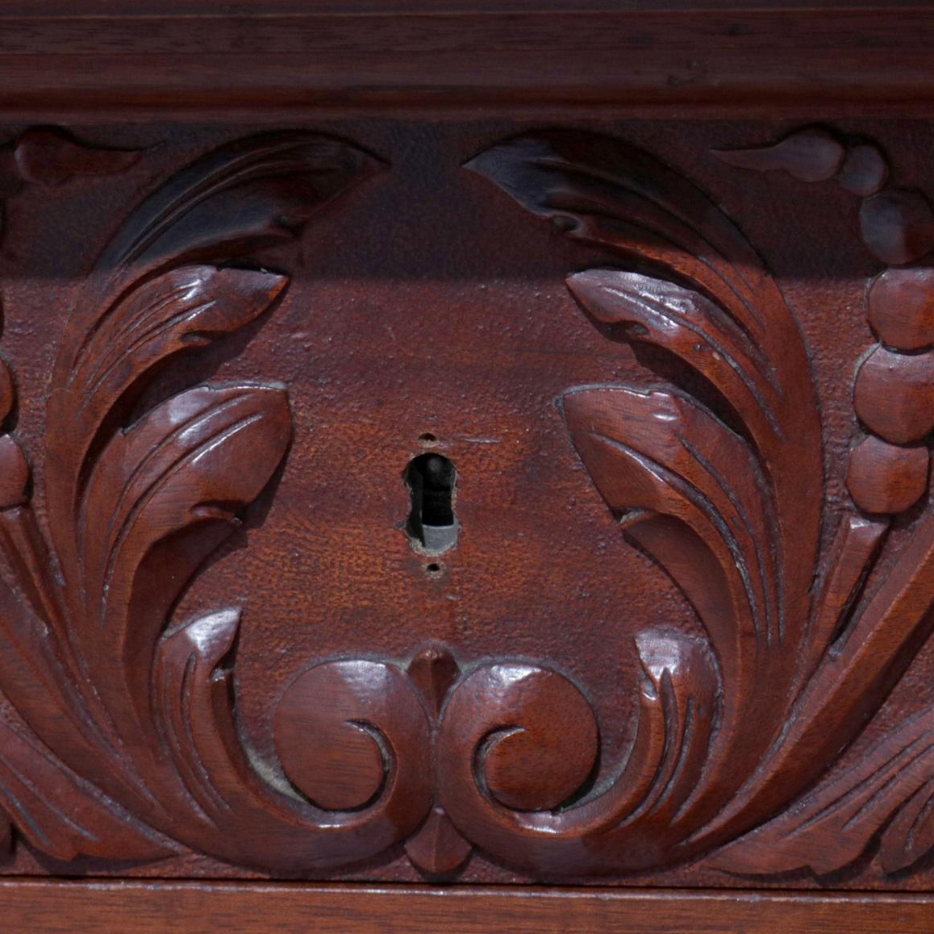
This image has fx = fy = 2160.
how big is the keyhole lengthwise Answer: 2.0 centimetres
Before I do anything, I need to know how wide the keyhole is. Answer: 0.8 centimetres
length the carved leaf tip at (791, 156) please Answer: 2.4 centimetres
